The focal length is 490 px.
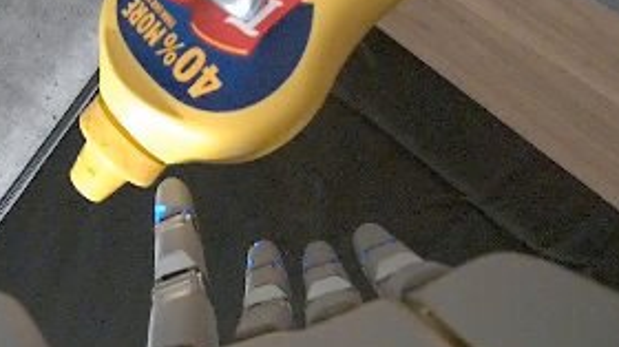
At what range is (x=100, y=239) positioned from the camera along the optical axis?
0.775 m

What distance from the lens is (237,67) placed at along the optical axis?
17.9cm

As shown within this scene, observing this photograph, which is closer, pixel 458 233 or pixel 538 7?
pixel 538 7

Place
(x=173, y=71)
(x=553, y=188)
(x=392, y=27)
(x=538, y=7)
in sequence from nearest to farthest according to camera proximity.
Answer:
(x=173, y=71) → (x=538, y=7) → (x=553, y=188) → (x=392, y=27)

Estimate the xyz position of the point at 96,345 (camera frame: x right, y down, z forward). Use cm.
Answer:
(-33.2, 25.0, 70.5)

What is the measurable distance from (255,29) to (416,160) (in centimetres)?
48.0

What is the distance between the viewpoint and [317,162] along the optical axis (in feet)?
2.251

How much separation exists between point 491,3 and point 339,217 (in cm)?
28.2

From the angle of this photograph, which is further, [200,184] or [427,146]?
[200,184]

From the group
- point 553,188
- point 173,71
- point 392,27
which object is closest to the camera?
point 173,71

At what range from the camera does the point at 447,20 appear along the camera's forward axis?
1.752 feet

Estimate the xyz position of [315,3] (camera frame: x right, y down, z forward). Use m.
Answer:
(0.000, -0.055, 0.187)

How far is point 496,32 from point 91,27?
766 mm

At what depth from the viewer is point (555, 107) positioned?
0.498 metres

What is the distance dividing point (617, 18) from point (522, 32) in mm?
92

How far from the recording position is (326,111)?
0.713 meters

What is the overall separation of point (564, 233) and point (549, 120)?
10.8 centimetres

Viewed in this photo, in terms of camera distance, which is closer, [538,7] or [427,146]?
[538,7]

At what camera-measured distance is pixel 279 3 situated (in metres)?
0.186

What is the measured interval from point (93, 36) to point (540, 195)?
810mm

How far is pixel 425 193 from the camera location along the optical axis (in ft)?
2.044

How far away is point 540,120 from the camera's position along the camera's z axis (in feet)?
1.779

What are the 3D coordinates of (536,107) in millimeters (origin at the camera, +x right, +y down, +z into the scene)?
(195, -52, 530)
